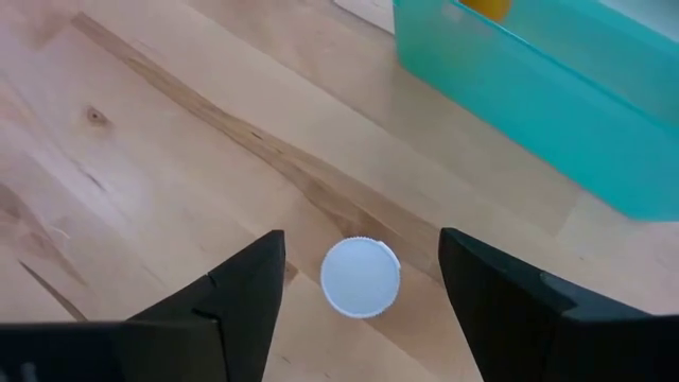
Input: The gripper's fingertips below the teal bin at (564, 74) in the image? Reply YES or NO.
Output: YES
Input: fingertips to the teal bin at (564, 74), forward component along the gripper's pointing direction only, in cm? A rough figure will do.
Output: 3 cm
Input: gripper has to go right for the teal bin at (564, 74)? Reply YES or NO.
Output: YES
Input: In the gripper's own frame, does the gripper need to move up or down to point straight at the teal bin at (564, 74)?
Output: up
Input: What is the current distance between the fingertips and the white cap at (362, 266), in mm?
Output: 9 mm
